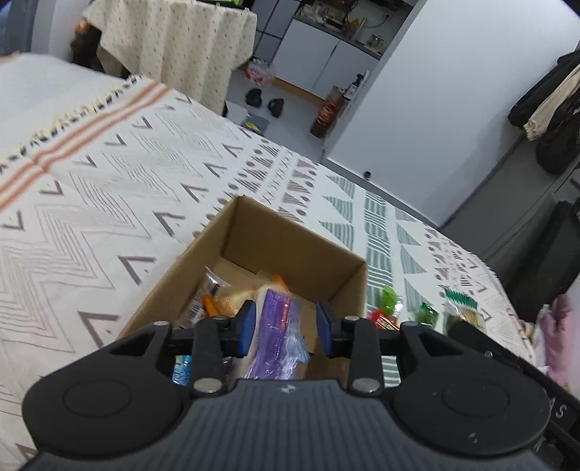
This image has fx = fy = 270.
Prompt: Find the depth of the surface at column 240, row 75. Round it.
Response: It's about 214 cm away.

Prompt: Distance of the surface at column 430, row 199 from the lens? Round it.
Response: It's about 151 cm away.

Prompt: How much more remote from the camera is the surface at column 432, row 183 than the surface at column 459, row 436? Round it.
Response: Around 140 cm, I think.

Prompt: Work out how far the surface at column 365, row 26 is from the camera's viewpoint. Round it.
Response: Maybe 203 cm.

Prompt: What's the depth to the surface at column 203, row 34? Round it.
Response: It's roughly 54 cm from the lens.

